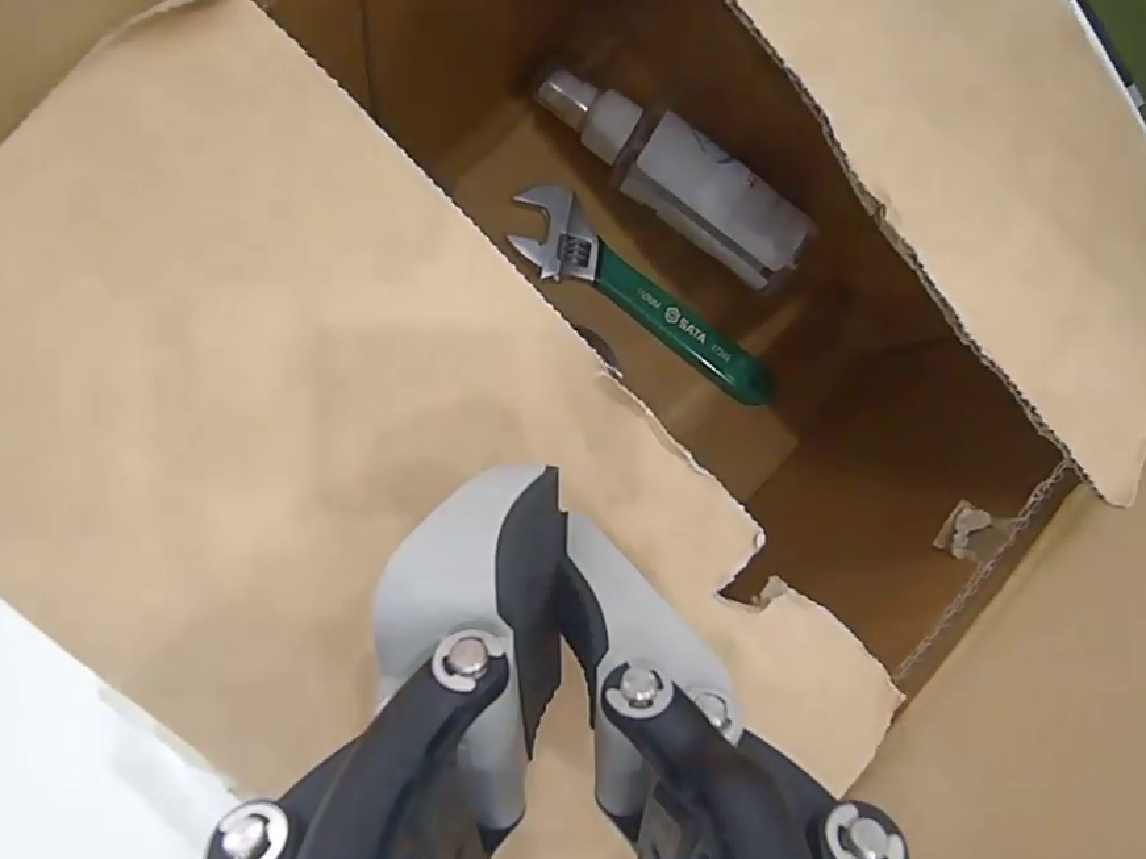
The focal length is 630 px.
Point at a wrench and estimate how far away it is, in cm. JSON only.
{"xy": [569, 253], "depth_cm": 29.3}
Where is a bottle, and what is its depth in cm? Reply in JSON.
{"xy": [669, 166], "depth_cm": 27.0}
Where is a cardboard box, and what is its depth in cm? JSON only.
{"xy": [166, 340], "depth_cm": 12.3}
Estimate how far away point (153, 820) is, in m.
0.278
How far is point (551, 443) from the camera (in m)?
0.142
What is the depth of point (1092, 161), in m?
0.170
